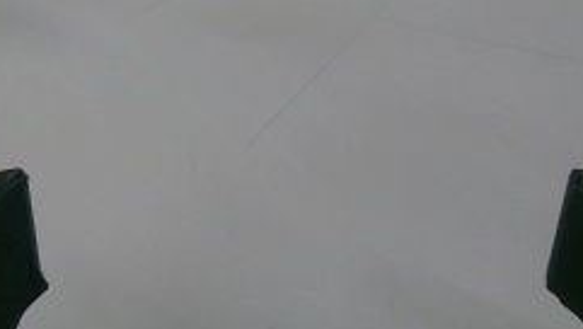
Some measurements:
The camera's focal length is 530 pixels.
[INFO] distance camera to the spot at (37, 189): 19 cm
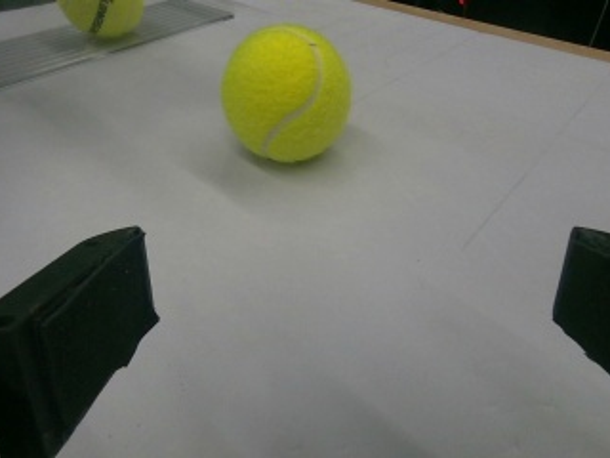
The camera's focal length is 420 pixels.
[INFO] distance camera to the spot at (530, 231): 19 cm
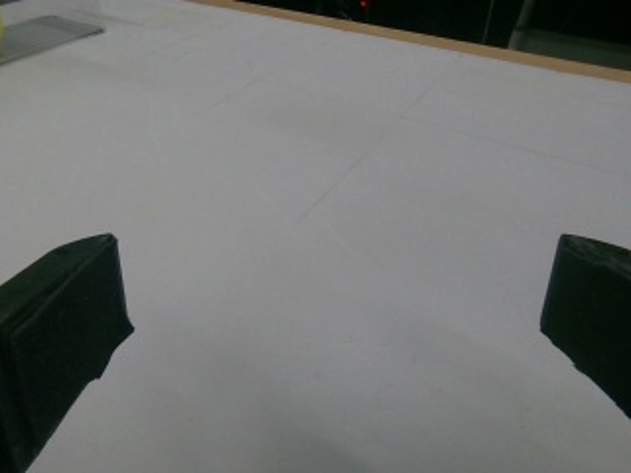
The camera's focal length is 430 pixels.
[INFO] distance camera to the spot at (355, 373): 15 cm
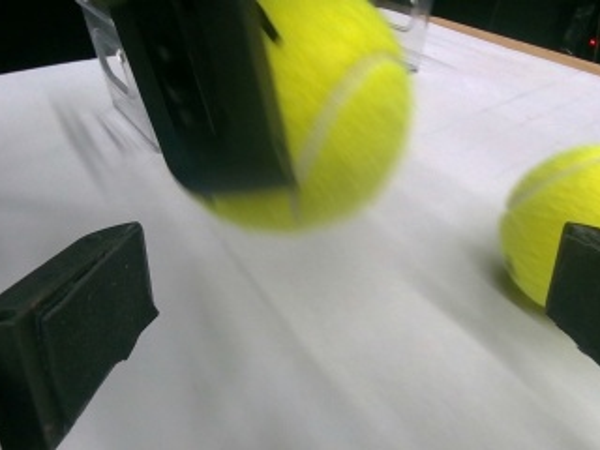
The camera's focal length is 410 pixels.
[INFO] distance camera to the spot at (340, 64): 8 cm
